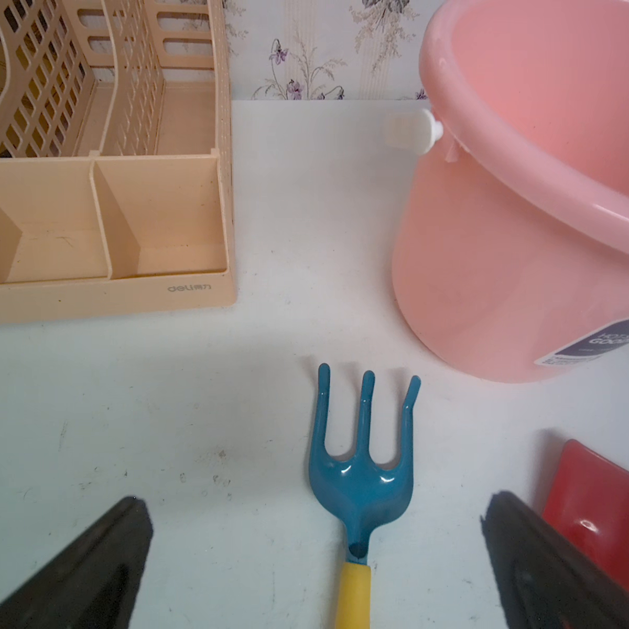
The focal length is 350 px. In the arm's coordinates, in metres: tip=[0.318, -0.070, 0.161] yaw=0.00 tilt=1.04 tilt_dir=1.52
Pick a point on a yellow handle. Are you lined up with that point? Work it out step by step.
Yellow handle: pixel (355, 575)
Going straight down, the gripper lands at: (299, 532)
Offset right in the picture ≈ 0.031 m
Offset up in the picture ≈ -0.020 m
Picture right, in the arm's axes = (cos(yaw), sin(yaw)) = (cos(0.00), sin(0.00)) = (1.000, 0.000)
Picture up, in the arm's axes = (-sin(yaw), cos(yaw)) = (0.000, 1.000)
Move = offset right × picture right + offset up × picture up = 0.031 × (1.000, 0.000) + (-0.020) × (0.000, 1.000) = (0.031, -0.020) m
Goal = tip + move = (0.318, -0.070) + (0.031, -0.020) = (0.349, -0.090) m
Length of the move = √(0.031² + (-0.020)²) = 0.037 m
Lined up (within 0.02 m)? 0.037 ≥ 0.02, so no
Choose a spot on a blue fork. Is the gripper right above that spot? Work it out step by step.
Blue fork: pixel (362, 492)
Going straight down, the gripper lands at: (299, 532)
Offset right in the picture ≈ 0.040 m
Offset up in the picture ≈ 0.021 m
Picture right, in the arm's axes = (cos(yaw), sin(yaw)) = (cos(0.00), sin(0.00)) = (1.000, 0.000)
Picture up, in the arm's axes = (-sin(yaw), cos(yaw)) = (0.000, 1.000)
Move = offset right × picture right + offset up × picture up = 0.040 × (1.000, 0.000) + 0.021 × (0.000, 1.000) = (0.040, 0.021) m
Goal = tip + move = (0.318, -0.070) + (0.040, 0.021) = (0.358, -0.049) m
Length of the move = √(0.040² + 0.021²) = 0.045 m
Lined up (within 0.02 m)? 0.045 ≥ 0.02, so no
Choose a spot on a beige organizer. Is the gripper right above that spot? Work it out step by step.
Beige organizer: pixel (79, 219)
Going straight down, the gripper lands at: (299, 532)
Offset right in the picture ≈ -0.177 m
Offset up in the picture ≈ 0.195 m
Picture right, in the arm's axes = (cos(yaw), sin(yaw)) = (cos(0.00), sin(0.00)) = (1.000, 0.000)
Picture up, in the arm's axes = (-sin(yaw), cos(yaw)) = (0.000, 1.000)
Move = offset right × picture right + offset up × picture up = -0.177 × (1.000, 0.000) + 0.195 × (0.000, 1.000) = (-0.177, 0.195) m
Goal = tip + move = (0.318, -0.070) + (-0.177, 0.195) = (0.141, 0.125) m
Length of the move = √((-0.177)² + 0.195²) = 0.263 m
Lined up (within 0.02 m)? 0.263 ≥ 0.02, so no
